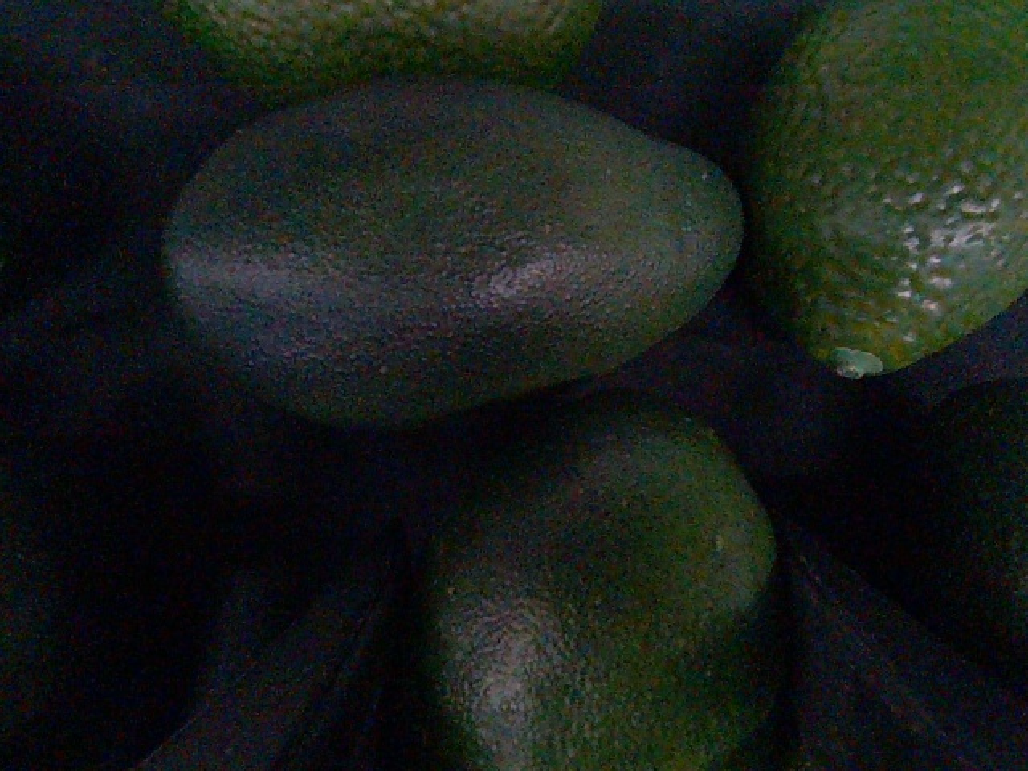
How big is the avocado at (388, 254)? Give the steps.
Real span ≈ 8.4 cm
Endpoints: (183, 310), (715, 167)
Span in the image = √((715 - 183)² + (310 - 167)²) = 551 px
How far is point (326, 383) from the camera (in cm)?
8.6
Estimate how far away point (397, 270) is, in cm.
8.1
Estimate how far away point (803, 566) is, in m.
0.084
